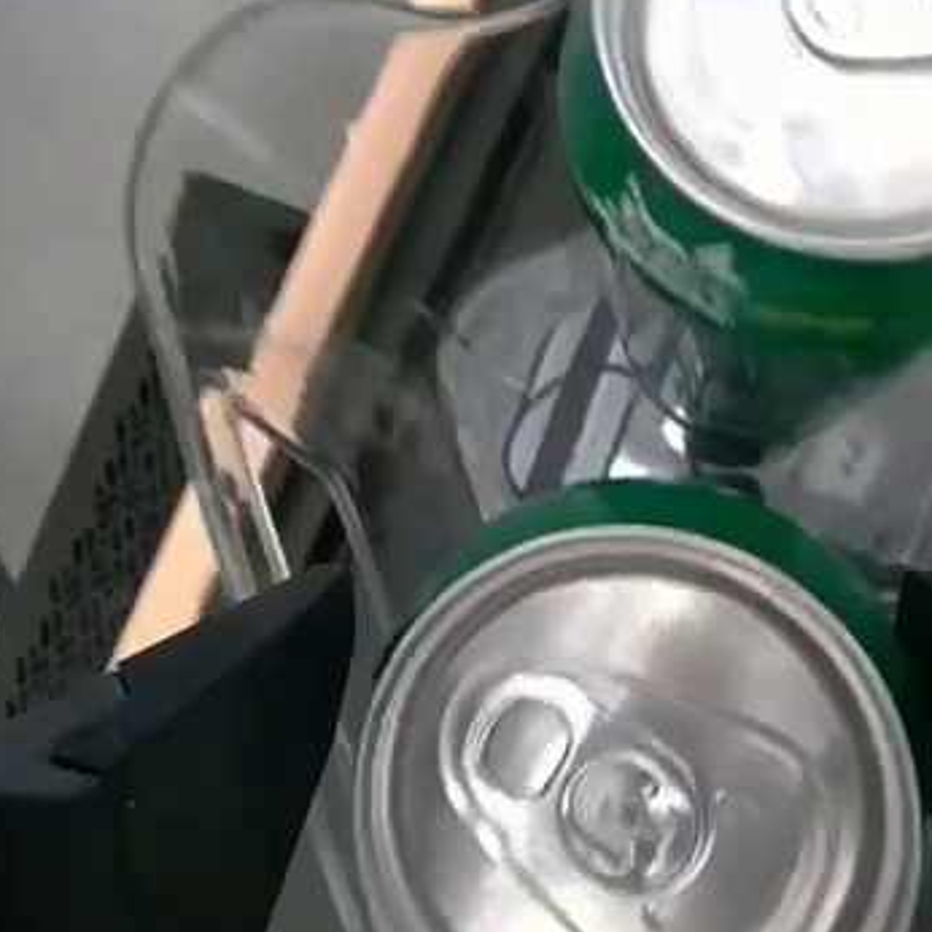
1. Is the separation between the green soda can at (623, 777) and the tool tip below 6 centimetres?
Yes.
